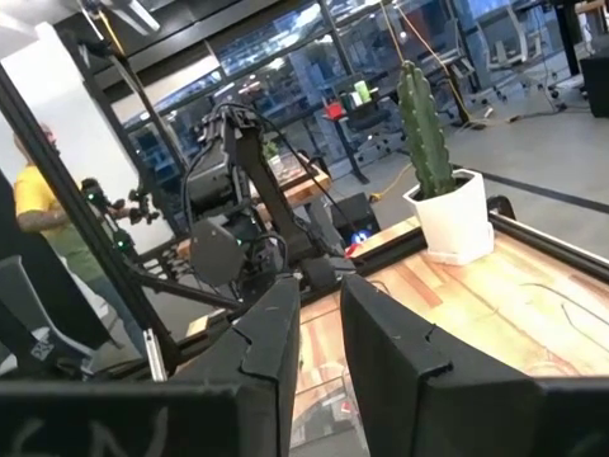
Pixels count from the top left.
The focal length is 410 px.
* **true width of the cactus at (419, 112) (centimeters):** 5.7
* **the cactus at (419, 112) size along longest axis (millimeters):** 237
